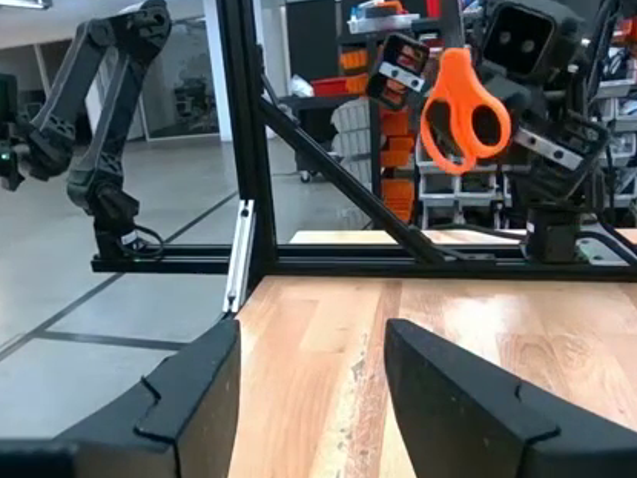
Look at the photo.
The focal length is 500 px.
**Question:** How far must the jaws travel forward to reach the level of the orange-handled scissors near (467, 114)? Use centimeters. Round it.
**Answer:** about 22 cm

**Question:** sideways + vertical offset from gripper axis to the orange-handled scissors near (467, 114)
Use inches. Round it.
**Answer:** 5 in right / 1 in up

